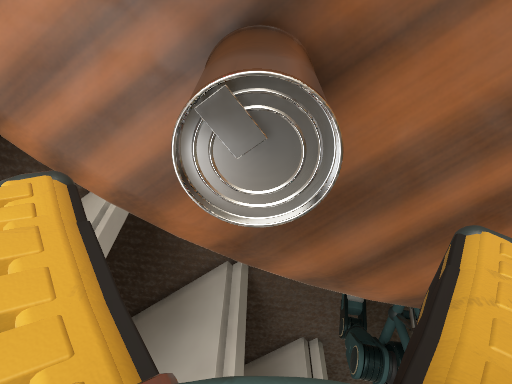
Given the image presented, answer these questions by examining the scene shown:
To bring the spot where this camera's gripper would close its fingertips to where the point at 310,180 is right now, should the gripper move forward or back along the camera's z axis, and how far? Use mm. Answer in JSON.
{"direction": "forward", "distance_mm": 40}

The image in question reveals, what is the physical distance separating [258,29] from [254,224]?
0.337ft

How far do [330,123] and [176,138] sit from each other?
0.178 ft

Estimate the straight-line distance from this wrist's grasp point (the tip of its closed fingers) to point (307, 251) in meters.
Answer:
0.18

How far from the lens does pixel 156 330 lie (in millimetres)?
1245

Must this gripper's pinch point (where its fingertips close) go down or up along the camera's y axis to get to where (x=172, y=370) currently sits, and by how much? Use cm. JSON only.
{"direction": "down", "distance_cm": 43.4}

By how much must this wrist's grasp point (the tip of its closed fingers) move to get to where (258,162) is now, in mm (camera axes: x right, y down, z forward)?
(-1, -27, 37)

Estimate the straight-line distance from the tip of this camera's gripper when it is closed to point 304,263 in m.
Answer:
0.18

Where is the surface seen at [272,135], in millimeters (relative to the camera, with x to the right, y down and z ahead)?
(6, -20, 148)

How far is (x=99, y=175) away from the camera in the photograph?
263 millimetres

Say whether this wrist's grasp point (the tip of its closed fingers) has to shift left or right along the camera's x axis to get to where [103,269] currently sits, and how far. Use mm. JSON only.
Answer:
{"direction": "left", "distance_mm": 32}

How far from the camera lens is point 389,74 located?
22.7cm

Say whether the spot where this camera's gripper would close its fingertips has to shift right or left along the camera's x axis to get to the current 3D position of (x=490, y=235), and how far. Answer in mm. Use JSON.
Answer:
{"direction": "right", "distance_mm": 59}

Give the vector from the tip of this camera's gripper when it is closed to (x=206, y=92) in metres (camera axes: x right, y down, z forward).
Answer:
(-0.019, -0.050, 0.024)

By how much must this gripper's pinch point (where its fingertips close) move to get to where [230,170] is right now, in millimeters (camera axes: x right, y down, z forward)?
(-12, -25, 39)

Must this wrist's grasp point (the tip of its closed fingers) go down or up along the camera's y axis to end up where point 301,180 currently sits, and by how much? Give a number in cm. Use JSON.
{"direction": "up", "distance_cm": 2.1}

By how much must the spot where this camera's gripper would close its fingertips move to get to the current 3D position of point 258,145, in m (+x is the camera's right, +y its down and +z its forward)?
(-0.001, -0.033, 0.033)

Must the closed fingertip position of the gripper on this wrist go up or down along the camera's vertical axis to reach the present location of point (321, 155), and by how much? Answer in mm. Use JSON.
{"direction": "up", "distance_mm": 30}

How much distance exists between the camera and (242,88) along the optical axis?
0.460ft

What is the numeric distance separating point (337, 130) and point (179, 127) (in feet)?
0.18
